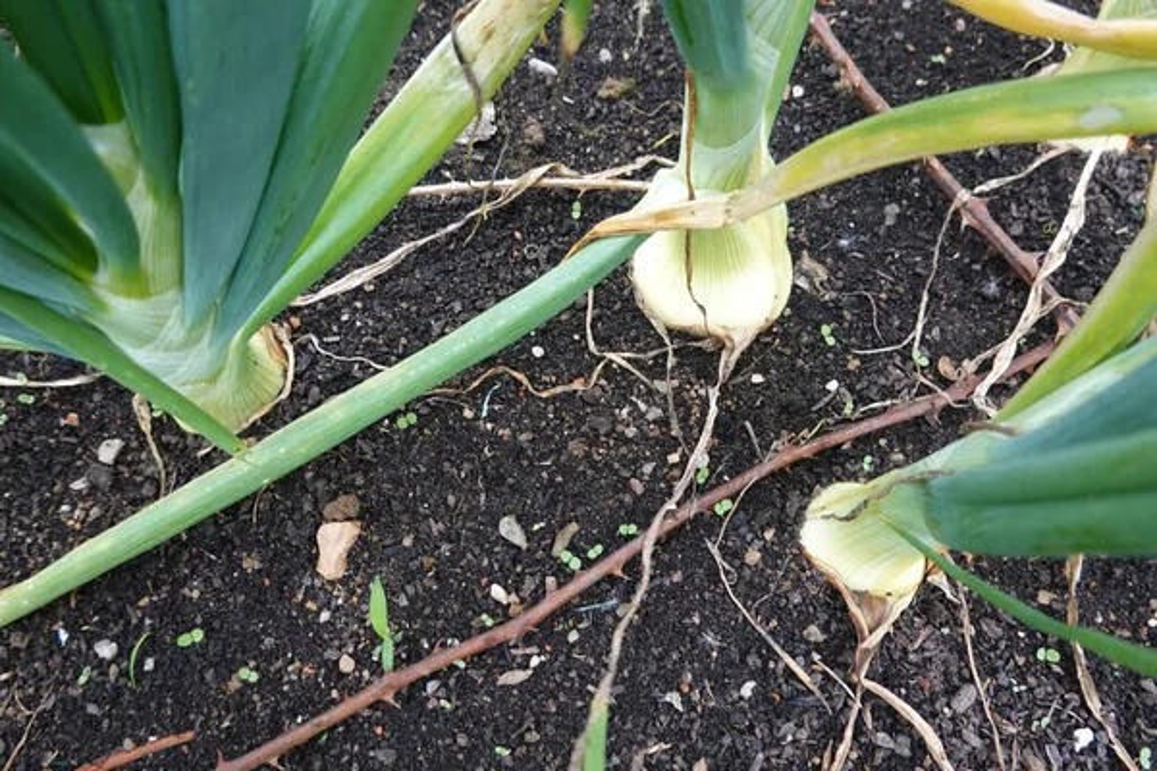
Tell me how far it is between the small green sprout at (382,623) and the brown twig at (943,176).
Just about 407 millimetres.
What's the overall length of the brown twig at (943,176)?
It's 226 millimetres long.
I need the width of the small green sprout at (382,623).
8 millimetres wide.
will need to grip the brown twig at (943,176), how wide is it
I'd put it at 8 millimetres.
